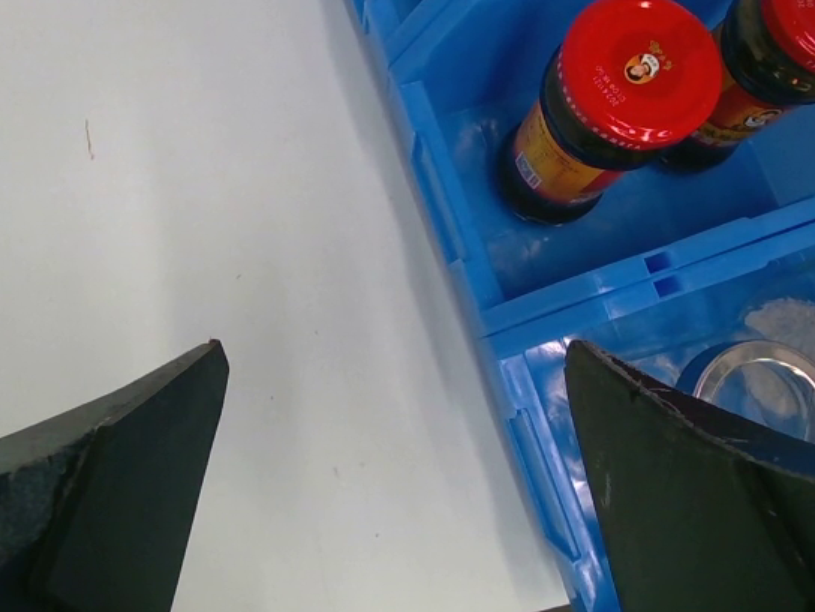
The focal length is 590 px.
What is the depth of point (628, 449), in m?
0.102
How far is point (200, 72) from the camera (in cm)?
36.3
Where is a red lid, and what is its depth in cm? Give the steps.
Pixel: (640, 65)
Opposite edges: (573, 26), (707, 116)
Apparent size = √((707 - 573)² + (116 - 26)²) = 161 px
True size ≈ 6.5 cm
Depth = focal length · true size / apparent size = 590 · 6.5 / 161 = 23.8 cm
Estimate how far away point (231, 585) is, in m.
0.311
